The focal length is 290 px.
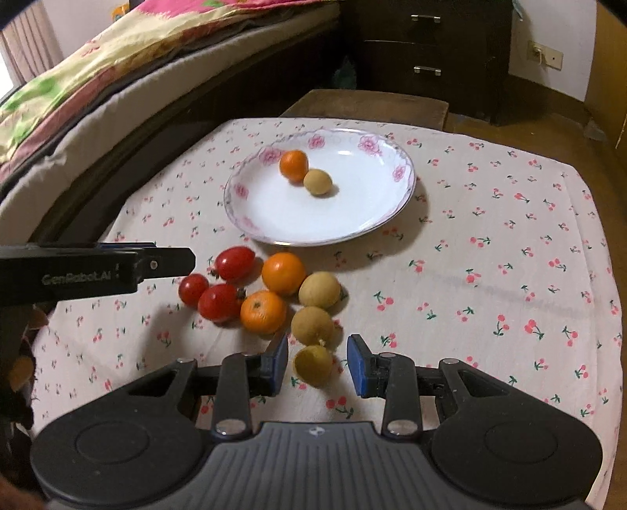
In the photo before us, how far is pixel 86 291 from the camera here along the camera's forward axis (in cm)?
9.3

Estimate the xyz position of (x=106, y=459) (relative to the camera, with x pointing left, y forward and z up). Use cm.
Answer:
(4.1, 3.7, -3.6)

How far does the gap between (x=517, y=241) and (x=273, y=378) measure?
24.6cm

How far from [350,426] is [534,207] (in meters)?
0.305

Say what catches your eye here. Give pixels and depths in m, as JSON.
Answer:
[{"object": "tan round fruit", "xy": [317, 182], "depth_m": 0.276}, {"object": "cherry-print cloth", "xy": [489, 219], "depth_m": 0.243}, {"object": "small orange", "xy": [293, 166], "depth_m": 0.289}, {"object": "flowered plate", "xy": [250, 225], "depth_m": 0.257}]

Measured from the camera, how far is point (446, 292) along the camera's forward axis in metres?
0.210

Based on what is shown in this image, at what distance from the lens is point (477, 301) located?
201mm

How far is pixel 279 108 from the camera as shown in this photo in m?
0.632

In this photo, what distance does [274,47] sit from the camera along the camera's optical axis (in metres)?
0.535

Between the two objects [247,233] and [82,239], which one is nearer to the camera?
[247,233]

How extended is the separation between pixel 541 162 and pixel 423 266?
24.6cm

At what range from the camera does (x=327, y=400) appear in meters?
0.183

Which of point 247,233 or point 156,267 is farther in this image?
point 247,233

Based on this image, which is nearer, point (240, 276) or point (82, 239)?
point (240, 276)

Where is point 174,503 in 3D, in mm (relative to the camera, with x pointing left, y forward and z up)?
(23, 32, -38)

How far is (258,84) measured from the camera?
0.538 meters

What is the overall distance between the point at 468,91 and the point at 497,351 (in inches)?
38.22

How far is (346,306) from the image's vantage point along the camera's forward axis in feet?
0.722
